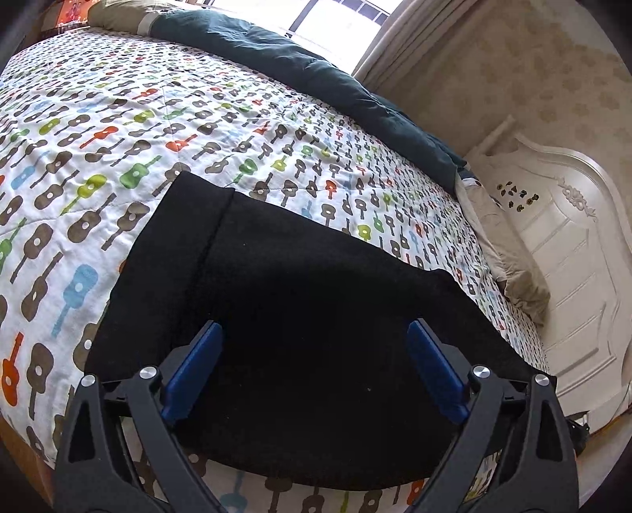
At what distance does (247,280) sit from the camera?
0.129 m

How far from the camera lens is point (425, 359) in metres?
0.086

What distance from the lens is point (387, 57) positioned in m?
1.008

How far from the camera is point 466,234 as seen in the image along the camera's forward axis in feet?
1.999

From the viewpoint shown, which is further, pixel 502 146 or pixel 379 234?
pixel 502 146

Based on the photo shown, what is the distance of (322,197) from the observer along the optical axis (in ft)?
0.923

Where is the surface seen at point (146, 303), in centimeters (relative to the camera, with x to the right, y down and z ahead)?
(-8.5, 2.4, 9.9)

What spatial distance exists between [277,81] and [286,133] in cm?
34.0

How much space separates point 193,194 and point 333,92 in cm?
61.4

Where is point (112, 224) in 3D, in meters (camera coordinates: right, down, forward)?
(-0.137, -0.021, 0.121)

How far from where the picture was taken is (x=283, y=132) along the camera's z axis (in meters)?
0.325

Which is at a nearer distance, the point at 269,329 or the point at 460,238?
the point at 269,329

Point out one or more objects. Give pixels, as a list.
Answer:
- guitar-print bedspread [118,118]

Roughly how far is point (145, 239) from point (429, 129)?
68.81 inches

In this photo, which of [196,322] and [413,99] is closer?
[196,322]

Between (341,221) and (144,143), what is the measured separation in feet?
0.736

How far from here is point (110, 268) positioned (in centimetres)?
10.9

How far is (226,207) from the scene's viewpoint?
0.158 m
